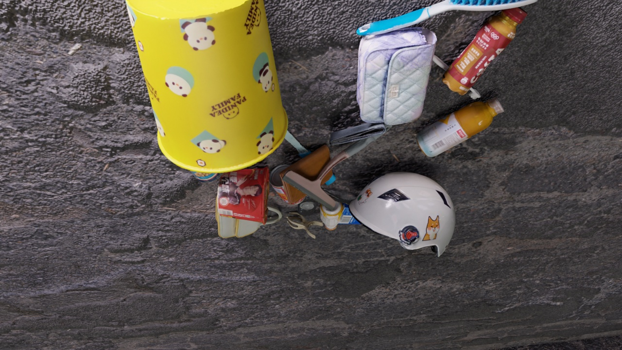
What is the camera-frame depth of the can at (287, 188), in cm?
109.1
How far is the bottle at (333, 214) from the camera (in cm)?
122.7
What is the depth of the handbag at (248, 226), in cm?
118.7
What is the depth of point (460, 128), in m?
0.95
